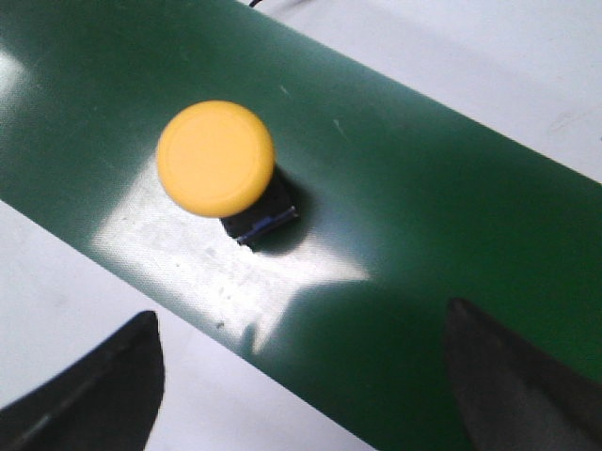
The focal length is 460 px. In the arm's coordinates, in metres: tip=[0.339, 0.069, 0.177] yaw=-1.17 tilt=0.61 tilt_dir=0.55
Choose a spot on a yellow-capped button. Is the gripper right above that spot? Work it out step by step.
Yellow-capped button: pixel (216, 157)
Going straight down, the gripper lands at: (327, 335)
Gap right in the picture: about -0.030 m
Gap up in the picture: about 0.058 m
Picture right, in the arm's axes = (cos(yaw), sin(yaw)) = (cos(-1.17), sin(-1.17)) = (0.390, -0.921)
Picture up, in the arm's axes = (-sin(yaw), cos(yaw)) = (0.921, 0.390)
Move = gap right * picture right + gap up * picture up = -0.030 * (0.390, -0.921) + 0.058 * (0.921, 0.390) = (0.042, 0.050) m
Target = tip + move = (0.339, 0.069) + (0.042, 0.050) = (0.381, 0.119) m
Distance to move = sqrt(0.042^2 + 0.050^2) = 0.065 m
Lined up (within 0.02 m)? 0.065 >= 0.02, so no
